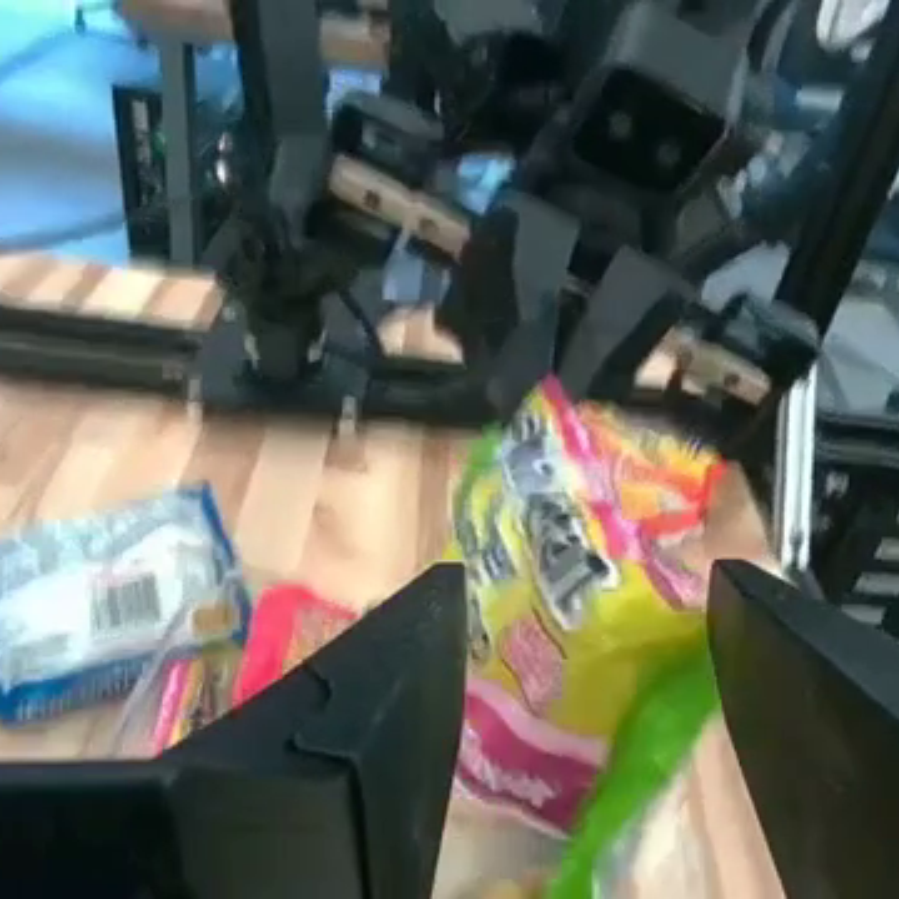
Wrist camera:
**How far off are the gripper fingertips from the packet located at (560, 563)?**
Approx. 1.1 inches

